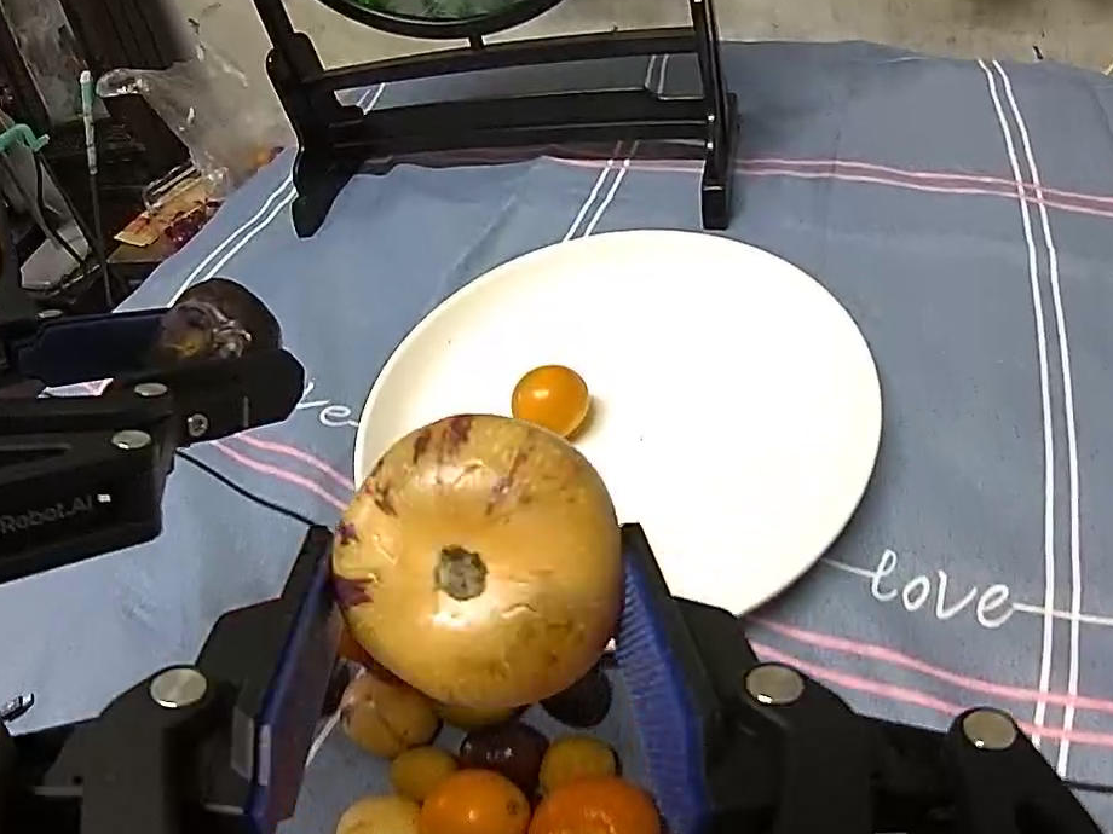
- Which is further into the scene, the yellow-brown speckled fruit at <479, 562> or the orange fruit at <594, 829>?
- The orange fruit.
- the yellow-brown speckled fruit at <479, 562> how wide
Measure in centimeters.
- 4.3 cm.
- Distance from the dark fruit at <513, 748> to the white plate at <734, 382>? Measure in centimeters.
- 20.8 cm.
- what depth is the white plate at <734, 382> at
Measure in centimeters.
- 36.1 cm.
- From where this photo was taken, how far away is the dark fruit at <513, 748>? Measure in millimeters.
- 255 mm.
